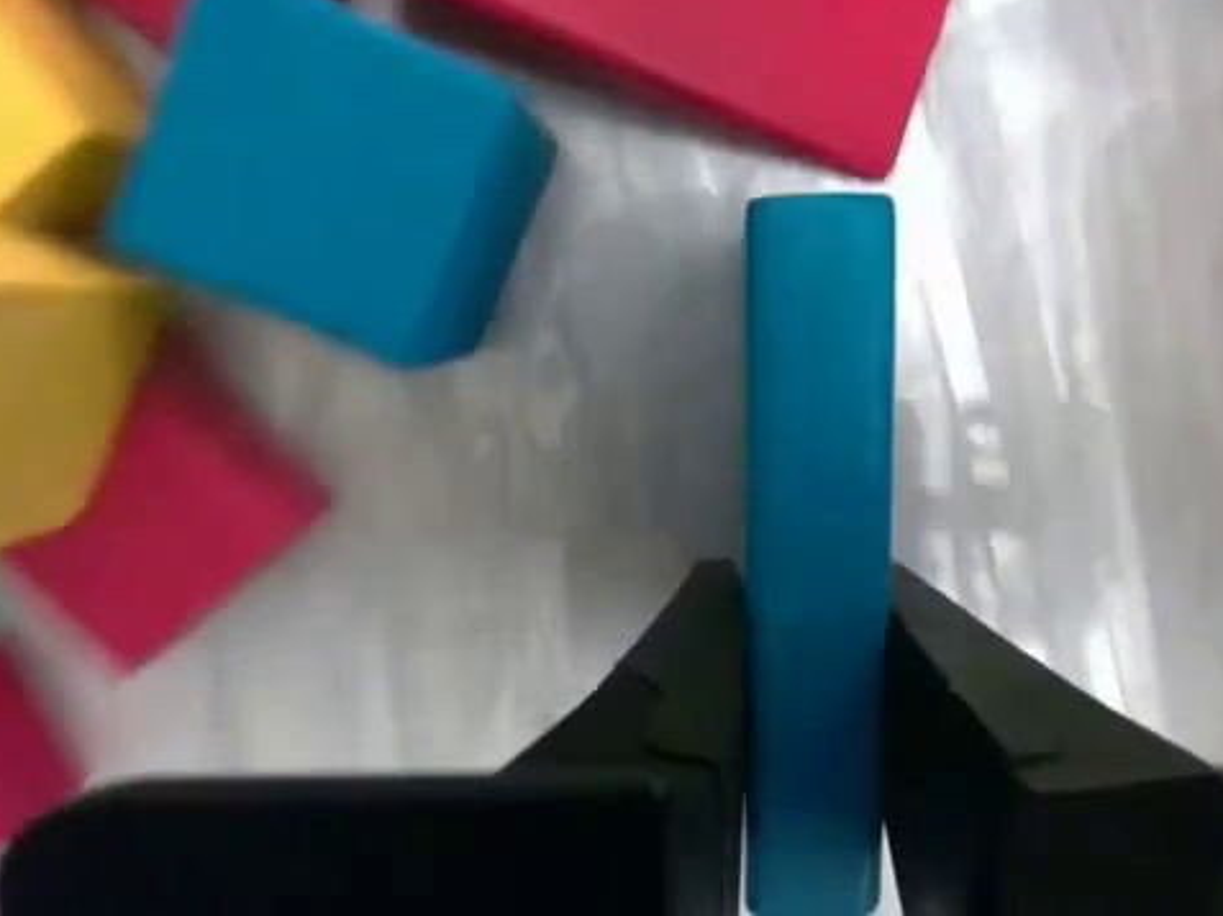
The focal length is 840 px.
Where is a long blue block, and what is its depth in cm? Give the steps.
Location: (826, 234)
Edge pixels: (747, 555), (888, 555)
Size in the image = 888 − 747 = 141 px
Actual size ≈ 1.4 cm
Distance = focal length × actual size ÷ size in the image = 840 × 1.4 ÷ 141 = 8.3 cm
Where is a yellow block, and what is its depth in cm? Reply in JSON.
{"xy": [29, 324], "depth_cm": 7.5}
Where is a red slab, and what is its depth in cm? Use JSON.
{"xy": [203, 504], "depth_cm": 9.7}
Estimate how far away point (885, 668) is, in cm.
8.4
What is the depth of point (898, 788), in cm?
8.4
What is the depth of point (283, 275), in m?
0.079
